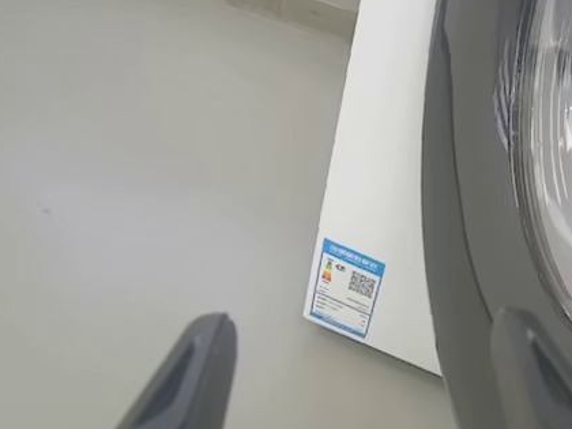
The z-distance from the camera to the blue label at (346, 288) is 0.658 m.
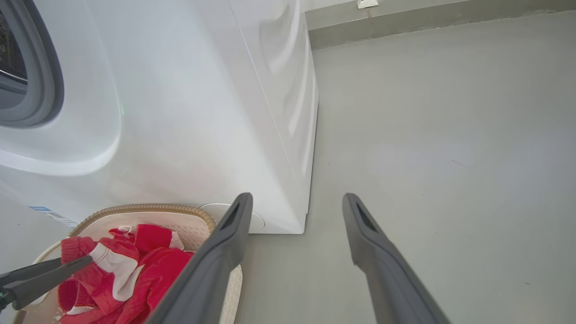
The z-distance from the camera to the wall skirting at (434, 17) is 0.745 m.
